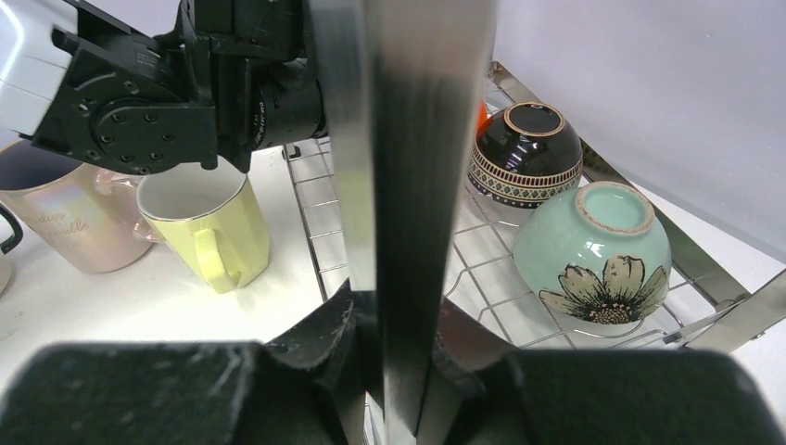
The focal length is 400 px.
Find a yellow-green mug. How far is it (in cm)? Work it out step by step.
Position in the image: (197, 204)
Endpoints: (174, 250), (249, 184)
Size in pixels = √((249 - 174)² + (250 - 184)²) = 100 px
Physical size ≈ 7.7 cm
Depth = focal length × physical size / size in pixels = 400 × 7.7 / 100 = 30.8 cm
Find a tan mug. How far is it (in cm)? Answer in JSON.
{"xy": [72, 198], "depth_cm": 32.7}
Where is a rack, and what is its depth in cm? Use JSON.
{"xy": [487, 289], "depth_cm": 36.4}
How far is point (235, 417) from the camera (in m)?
0.03
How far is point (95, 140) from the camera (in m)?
0.20
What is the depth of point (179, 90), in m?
0.21
